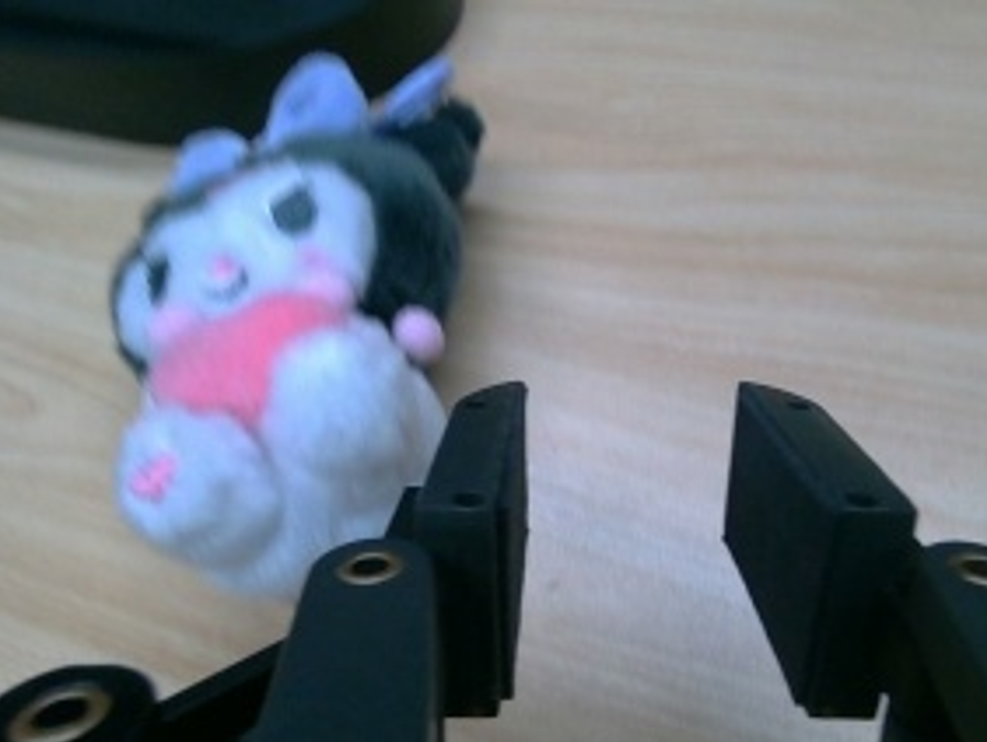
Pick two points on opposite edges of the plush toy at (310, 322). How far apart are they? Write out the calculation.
Actual size: about 6.7 cm
Edges: (112, 296), (441, 340)
Size in pixels = sqrt((441 - 112)^2 + (340 - 296)^2) = 332 px
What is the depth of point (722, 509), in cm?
15.5
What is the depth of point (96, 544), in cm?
15.9
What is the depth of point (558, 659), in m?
0.140
